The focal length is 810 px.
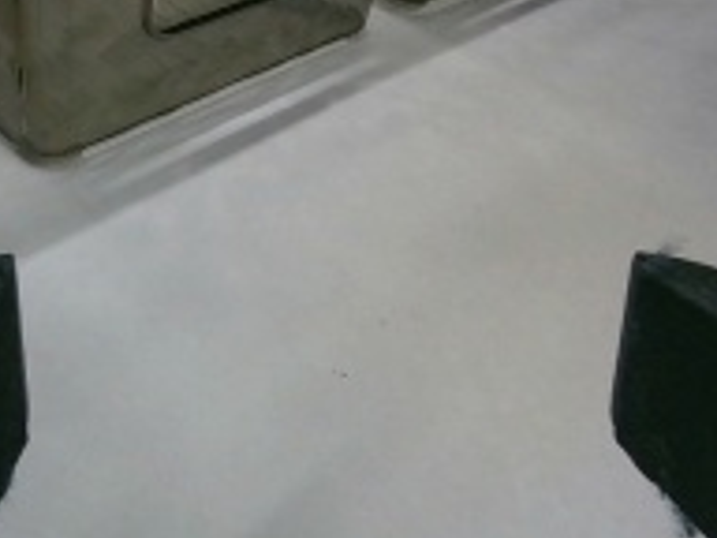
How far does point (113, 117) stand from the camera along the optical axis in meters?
0.223

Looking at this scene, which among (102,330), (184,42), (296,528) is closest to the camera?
(296,528)

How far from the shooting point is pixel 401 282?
0.218m

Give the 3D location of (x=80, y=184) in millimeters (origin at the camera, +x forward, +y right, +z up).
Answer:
(215, -77, 23)

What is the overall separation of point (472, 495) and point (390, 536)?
0.022m

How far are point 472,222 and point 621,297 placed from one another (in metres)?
0.045

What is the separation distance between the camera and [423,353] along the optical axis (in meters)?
0.202

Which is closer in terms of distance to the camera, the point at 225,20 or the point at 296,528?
the point at 296,528

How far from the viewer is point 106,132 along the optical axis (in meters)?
0.224

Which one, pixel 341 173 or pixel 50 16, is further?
pixel 341 173

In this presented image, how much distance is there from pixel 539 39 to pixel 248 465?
0.238 metres

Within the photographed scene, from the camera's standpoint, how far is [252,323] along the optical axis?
0.642ft

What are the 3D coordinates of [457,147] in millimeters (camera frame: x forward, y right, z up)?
(269, 31, 40)

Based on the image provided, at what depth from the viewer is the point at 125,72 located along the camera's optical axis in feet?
0.706

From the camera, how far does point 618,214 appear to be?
0.863 feet

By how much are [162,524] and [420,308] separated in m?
0.089

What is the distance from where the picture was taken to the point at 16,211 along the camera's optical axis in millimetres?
203

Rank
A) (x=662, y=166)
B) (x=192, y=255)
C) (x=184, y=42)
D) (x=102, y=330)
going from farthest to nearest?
(x=662, y=166)
(x=184, y=42)
(x=192, y=255)
(x=102, y=330)

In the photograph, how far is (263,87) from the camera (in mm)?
268

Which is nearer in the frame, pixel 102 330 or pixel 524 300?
pixel 102 330

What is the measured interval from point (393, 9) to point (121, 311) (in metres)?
0.194

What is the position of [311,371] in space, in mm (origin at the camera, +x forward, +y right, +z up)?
(190, -11, -24)

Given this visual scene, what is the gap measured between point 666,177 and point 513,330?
0.104 m
